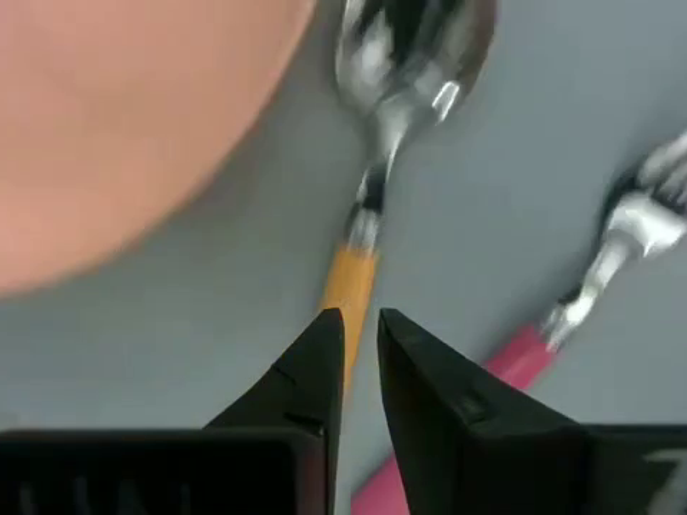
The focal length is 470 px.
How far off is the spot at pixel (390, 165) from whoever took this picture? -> 149 millimeters
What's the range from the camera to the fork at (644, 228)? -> 146 millimeters
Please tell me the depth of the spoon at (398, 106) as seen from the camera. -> 144 millimeters
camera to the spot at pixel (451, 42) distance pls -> 137 millimeters
